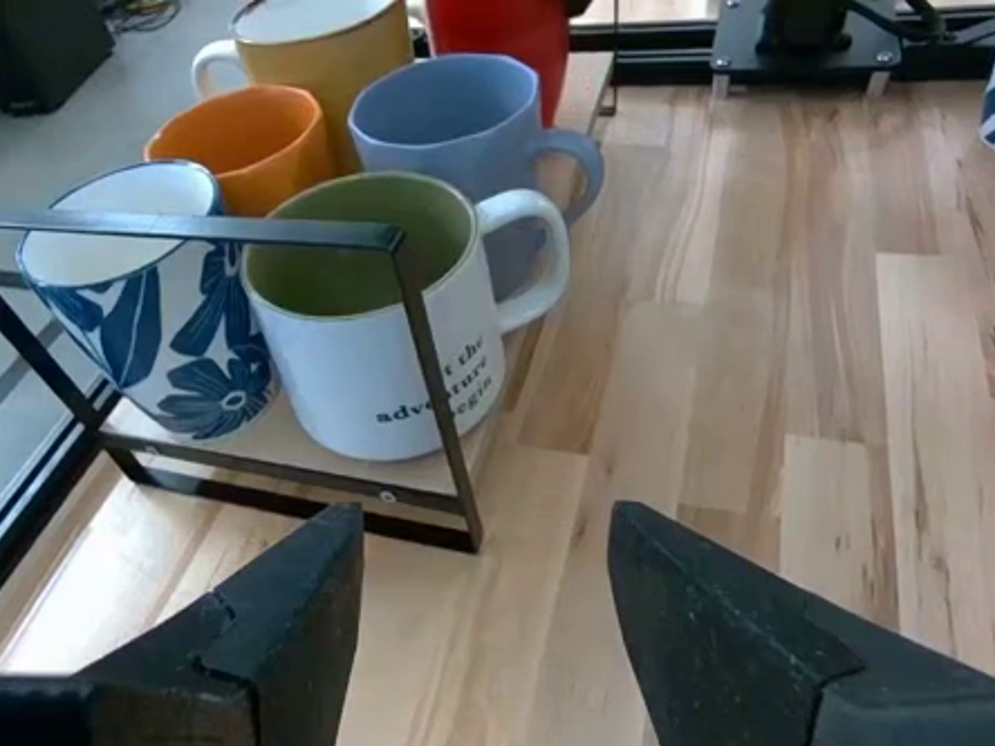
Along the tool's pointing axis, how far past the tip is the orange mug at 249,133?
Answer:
about 304mm
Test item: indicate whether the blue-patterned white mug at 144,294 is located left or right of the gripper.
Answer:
left
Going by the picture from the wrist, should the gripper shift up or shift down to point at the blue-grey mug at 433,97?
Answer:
up
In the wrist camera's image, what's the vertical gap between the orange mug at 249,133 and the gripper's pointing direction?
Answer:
62mm up
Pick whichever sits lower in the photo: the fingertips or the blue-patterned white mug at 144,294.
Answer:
the fingertips
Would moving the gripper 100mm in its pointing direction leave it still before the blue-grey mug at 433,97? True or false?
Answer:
true
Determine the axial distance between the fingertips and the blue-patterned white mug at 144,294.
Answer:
about 173mm
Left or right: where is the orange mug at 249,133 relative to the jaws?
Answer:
left
